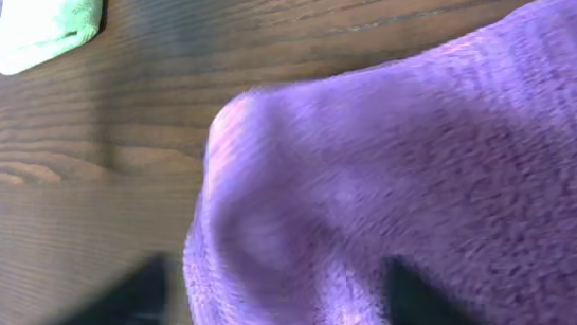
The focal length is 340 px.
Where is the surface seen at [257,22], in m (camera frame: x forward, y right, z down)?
(0.191, -0.017, -0.079)

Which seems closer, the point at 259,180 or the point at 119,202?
the point at 259,180

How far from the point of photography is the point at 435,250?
13.1 cm

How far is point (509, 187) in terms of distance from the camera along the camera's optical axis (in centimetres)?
12.5

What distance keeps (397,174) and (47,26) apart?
0.969 ft

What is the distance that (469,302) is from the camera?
0.12 meters

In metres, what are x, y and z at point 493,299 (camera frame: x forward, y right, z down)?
(0.118, 0.069, 0.046)

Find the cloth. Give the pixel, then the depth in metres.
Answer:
(416,156), 0.140 metres

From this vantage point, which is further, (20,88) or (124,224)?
(20,88)

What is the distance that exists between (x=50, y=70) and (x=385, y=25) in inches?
11.79

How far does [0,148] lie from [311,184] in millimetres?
344

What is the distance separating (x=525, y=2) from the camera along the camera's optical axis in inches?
5.11

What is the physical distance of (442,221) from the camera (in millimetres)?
133

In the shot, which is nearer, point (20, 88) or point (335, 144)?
point (335, 144)

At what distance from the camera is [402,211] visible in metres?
0.14

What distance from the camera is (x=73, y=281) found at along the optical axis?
239 mm

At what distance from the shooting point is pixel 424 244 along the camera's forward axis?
5.26 inches
